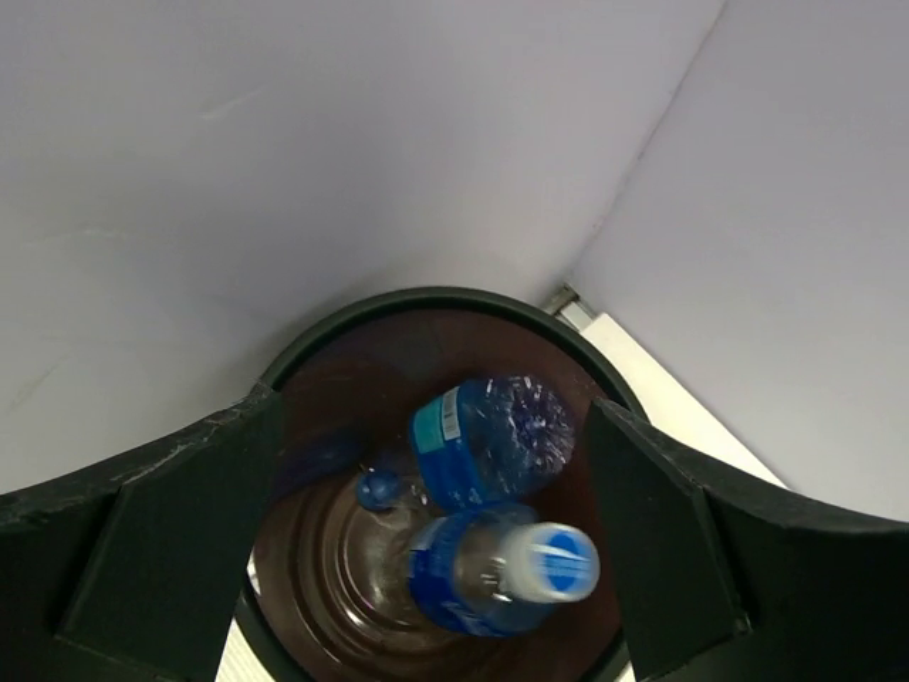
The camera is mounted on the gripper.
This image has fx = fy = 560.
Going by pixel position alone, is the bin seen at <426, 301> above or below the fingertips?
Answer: Above
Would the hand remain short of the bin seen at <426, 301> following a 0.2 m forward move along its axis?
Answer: No
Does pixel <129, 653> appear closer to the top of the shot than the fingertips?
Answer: No
